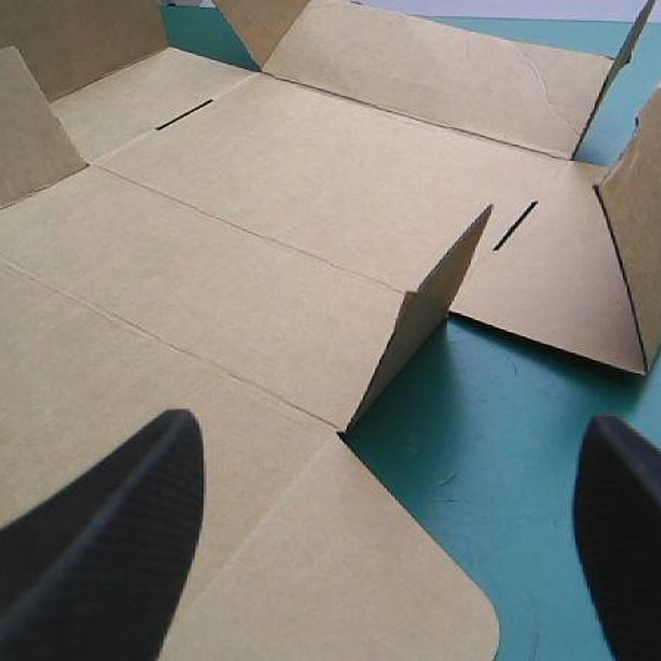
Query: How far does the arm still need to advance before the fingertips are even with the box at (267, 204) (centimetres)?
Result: ~34.1 centimetres
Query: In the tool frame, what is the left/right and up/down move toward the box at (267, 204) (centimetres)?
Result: left: 7.4 centimetres, down: 4.9 centimetres
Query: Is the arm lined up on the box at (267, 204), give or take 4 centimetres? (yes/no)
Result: no
